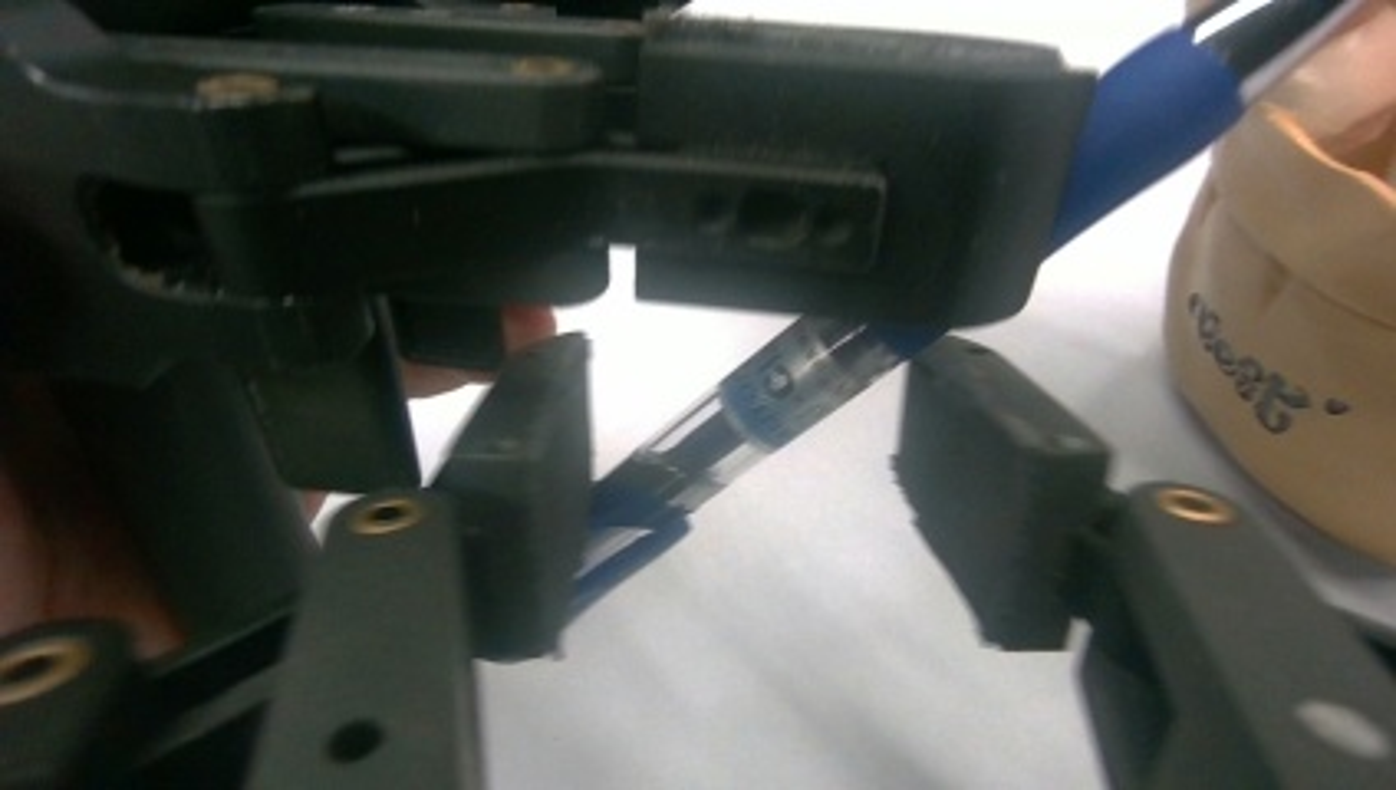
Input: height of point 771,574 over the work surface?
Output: Roughly 0 millimeters.
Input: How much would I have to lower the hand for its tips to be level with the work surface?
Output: Roughly 71 millimeters.
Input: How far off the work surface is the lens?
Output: Roughly 155 millimeters.
